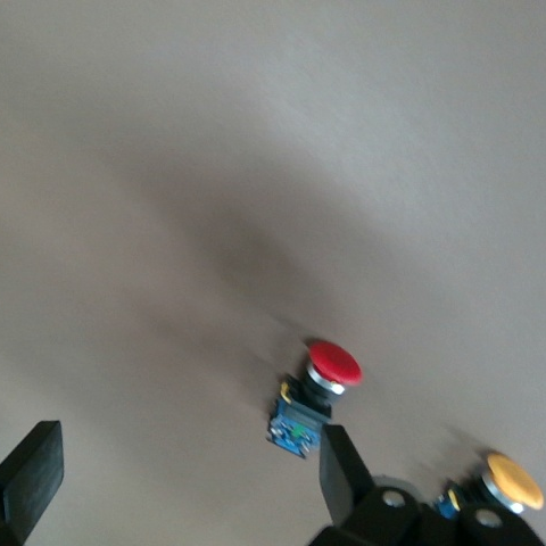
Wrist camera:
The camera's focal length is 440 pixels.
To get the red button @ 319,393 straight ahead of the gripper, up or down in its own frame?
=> You'd move down.
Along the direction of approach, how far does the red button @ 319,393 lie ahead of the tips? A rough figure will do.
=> Close to 13 cm.
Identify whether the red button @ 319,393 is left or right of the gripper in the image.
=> Right, as far as I can tell.
